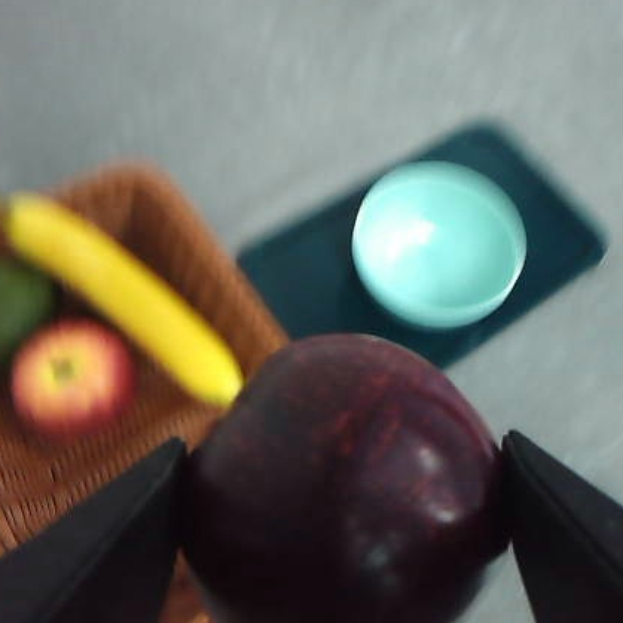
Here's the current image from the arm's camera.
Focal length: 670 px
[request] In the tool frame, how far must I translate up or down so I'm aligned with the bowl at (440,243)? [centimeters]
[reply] 7.7 down
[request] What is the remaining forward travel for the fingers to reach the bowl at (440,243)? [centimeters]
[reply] 40.3
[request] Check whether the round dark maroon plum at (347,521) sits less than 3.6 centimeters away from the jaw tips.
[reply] Yes.
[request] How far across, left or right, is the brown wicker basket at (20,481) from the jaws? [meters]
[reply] 0.196 to the left
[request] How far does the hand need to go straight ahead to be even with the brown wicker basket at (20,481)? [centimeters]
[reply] 23.5
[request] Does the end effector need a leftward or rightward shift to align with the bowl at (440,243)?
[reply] right
